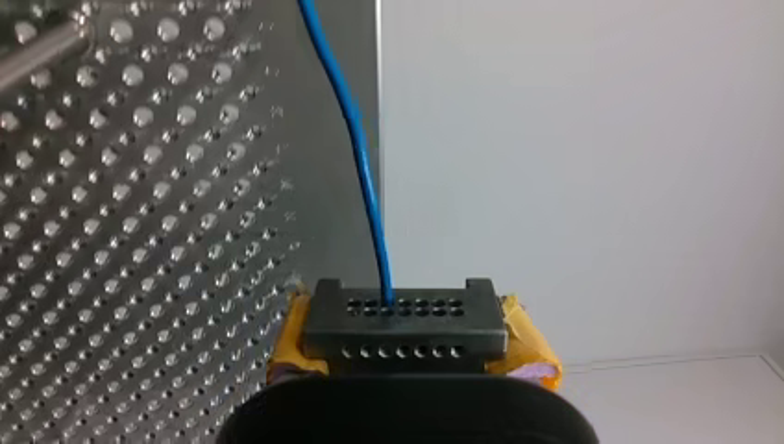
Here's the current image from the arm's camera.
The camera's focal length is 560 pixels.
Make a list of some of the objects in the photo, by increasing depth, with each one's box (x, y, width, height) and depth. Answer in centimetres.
- metal rod: [0, 20, 89, 74]; 23.9 cm
- perforated metal panel: [0, 0, 325, 442]; 30.0 cm

